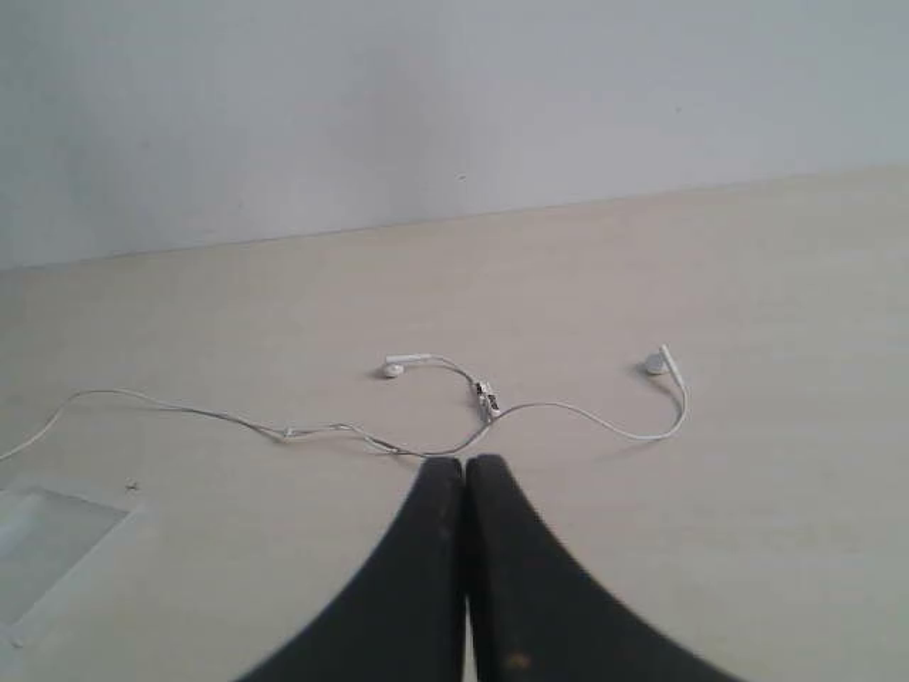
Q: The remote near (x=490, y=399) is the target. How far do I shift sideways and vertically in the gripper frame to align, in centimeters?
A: The in-plane displacement from the gripper axis to the remote near (x=490, y=399) amounts to 2.8 centimetres to the right and 14.8 centimetres down.
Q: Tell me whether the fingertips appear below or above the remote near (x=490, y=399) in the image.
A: In the image, the fingertips are below the remote near (x=490, y=399).
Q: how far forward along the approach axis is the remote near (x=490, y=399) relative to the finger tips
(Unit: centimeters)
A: 32.5 centimetres.
